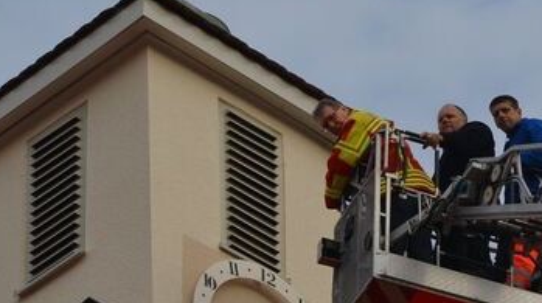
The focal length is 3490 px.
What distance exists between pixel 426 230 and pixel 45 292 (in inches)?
211

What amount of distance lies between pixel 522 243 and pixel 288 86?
241 inches

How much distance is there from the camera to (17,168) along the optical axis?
1208 inches

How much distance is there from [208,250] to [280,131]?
6.89ft

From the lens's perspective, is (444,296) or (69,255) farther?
(69,255)

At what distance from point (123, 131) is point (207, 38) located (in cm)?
117

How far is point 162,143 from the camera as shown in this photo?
2959 centimetres

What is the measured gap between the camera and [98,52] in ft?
99.3

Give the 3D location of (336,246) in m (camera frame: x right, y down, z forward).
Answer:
(0.48, 0.70, 25.77)

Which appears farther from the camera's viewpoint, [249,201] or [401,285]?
[249,201]

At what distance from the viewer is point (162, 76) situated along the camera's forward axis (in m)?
30.1

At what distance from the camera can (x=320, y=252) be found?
84.6 feet

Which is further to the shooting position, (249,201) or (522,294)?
(249,201)

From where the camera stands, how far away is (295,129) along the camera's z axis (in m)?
30.9

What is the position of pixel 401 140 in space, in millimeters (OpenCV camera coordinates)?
(948, -79, 25329)

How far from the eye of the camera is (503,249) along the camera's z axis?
2491 cm

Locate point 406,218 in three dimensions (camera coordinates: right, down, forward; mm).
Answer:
(969, 479, 25004)

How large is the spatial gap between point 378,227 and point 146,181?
4720 mm

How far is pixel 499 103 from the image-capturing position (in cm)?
2533

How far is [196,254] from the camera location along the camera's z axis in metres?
28.8

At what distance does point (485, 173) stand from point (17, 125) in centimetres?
719
